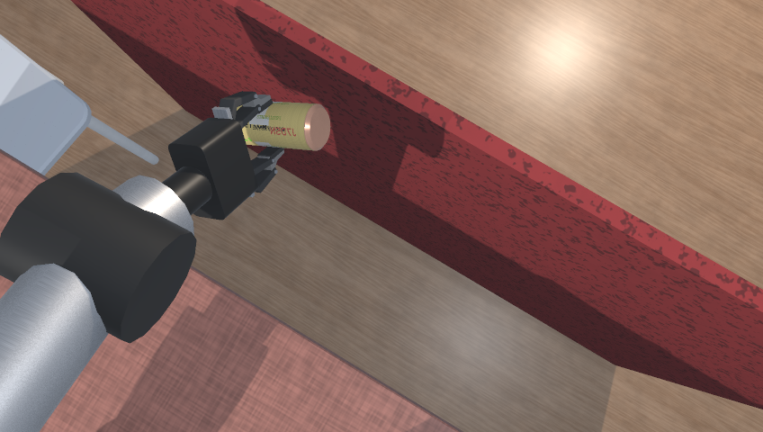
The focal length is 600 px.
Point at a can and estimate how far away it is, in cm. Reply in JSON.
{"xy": [289, 126], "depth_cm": 66.7}
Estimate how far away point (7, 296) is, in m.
0.451
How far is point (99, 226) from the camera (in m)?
0.472
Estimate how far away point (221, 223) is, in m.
1.777
